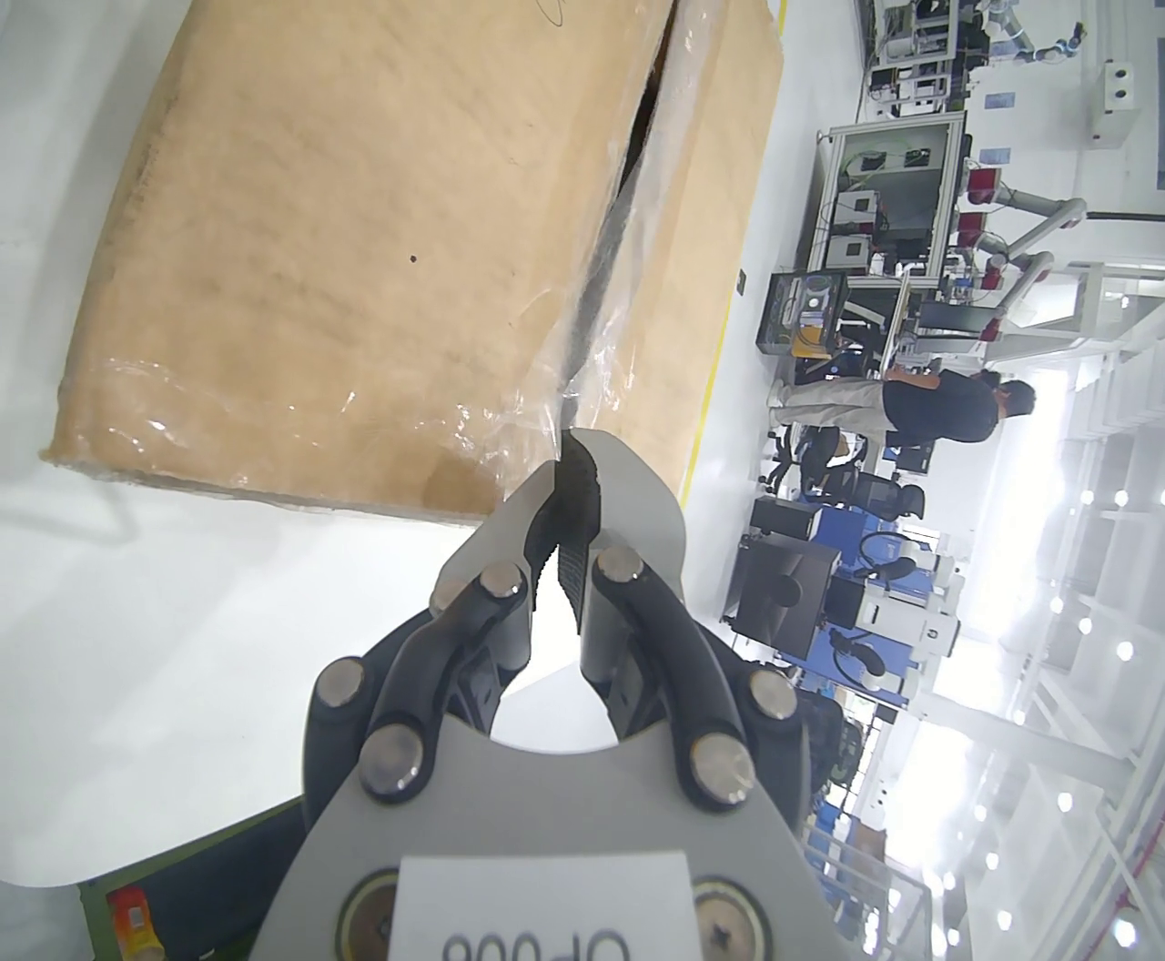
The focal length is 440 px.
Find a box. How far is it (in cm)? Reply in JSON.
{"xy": [366, 273], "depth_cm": 10.6}
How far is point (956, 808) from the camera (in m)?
4.29
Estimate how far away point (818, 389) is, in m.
3.30
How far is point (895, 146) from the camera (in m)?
2.74
